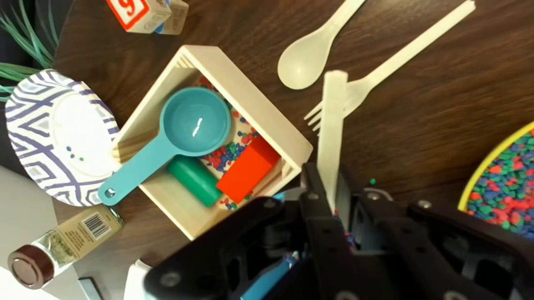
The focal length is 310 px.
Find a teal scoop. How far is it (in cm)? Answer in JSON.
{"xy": [196, 112], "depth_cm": 28.1}
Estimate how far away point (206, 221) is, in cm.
30.7
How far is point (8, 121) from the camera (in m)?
0.334
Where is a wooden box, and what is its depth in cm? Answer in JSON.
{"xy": [249, 98], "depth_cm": 25.7}
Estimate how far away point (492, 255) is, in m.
0.097
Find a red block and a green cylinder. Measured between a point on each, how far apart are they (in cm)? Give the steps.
Red block: pixel (248, 168), depth ≈ 27.3 cm
Green cylinder: pixel (194, 180), depth ≈ 30.5 cm
Offset in the image plane ≈ 5.8 cm
Depth offset = 30.5 − 27.3 = 3.2 cm
Distance = √(offset in the image plane² + depth offset²) = √(5.8² + 3.2²) = 6.6 cm
